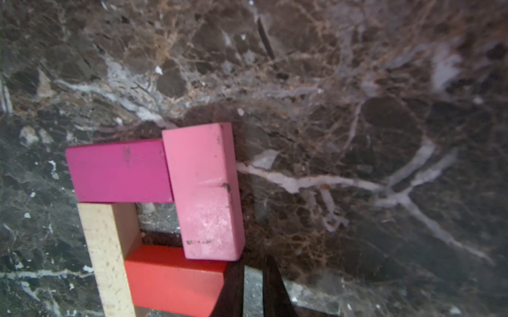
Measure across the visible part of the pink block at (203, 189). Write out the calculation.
Physical size: about 6.0 cm
Opposite edges: (196, 126), (212, 259)
Size in the image = sqrt((212 - 196)^2 + (259 - 126)^2) = 134 px
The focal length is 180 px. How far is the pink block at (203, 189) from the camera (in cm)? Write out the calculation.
Distance = focal length * physical size / size in the image = 180 * 6.0 / 134 = 8.1 cm
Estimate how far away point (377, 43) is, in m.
0.069
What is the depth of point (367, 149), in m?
0.077
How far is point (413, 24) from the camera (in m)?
0.066
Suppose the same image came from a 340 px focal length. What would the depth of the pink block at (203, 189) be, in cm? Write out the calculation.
Distance = focal length * physical size / size in the image = 340 * 6.0 / 134 = 15.2 cm
